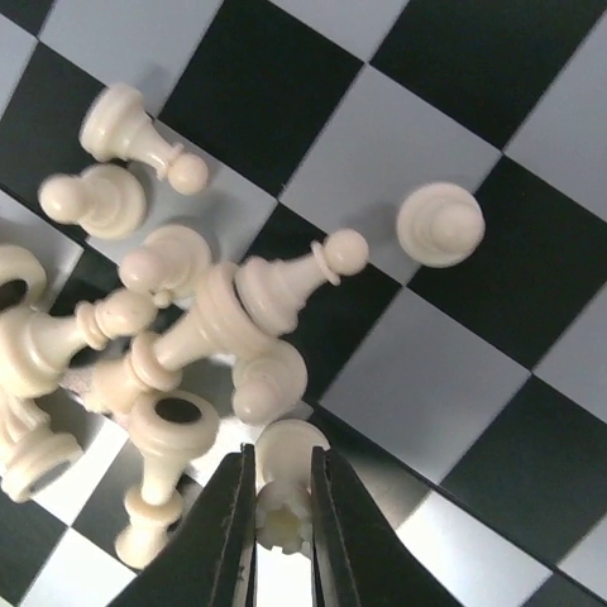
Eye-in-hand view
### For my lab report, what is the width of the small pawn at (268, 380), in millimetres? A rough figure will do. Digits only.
12

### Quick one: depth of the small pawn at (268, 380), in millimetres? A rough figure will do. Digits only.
96

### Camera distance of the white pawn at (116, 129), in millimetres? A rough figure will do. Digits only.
92

